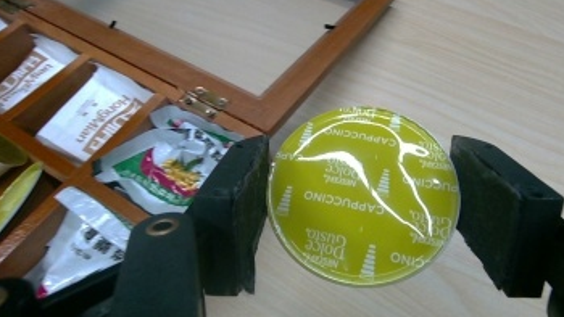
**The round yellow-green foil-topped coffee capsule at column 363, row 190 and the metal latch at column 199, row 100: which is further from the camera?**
metal latch

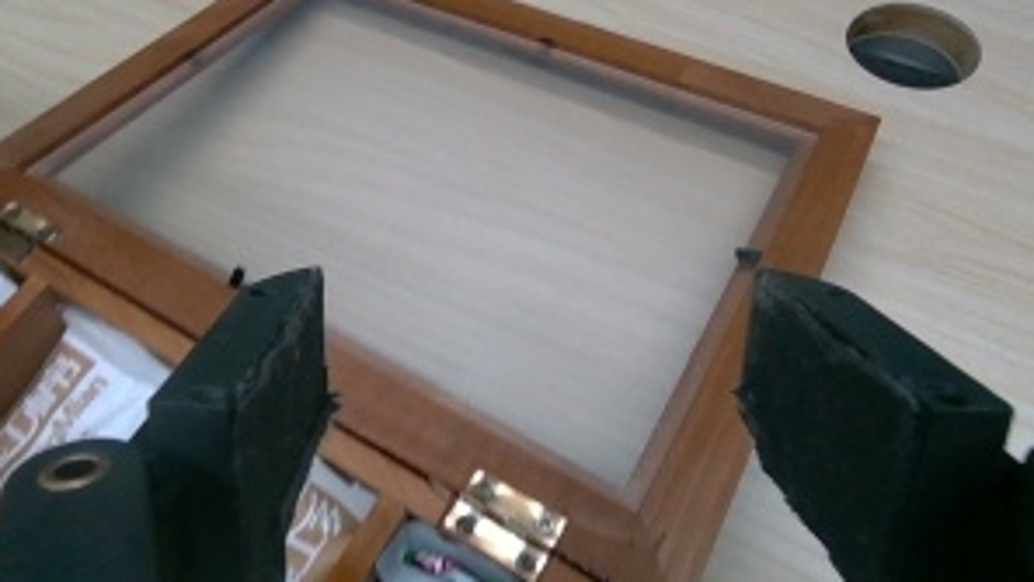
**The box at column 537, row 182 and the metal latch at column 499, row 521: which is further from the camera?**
box

